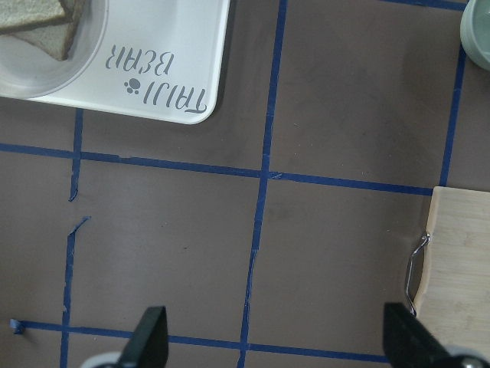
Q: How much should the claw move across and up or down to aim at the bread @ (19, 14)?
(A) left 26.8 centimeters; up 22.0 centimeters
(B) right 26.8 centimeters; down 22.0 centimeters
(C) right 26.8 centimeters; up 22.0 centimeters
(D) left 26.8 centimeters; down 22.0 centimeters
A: A
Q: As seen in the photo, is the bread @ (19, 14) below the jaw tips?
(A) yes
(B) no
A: B
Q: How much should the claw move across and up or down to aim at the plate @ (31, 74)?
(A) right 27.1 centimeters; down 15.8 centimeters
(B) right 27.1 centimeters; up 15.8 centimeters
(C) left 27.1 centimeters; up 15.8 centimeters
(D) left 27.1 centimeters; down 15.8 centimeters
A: C
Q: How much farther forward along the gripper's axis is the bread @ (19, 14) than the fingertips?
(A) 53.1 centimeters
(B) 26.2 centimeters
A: B
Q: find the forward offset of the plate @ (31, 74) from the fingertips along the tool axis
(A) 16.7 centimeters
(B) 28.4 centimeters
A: B
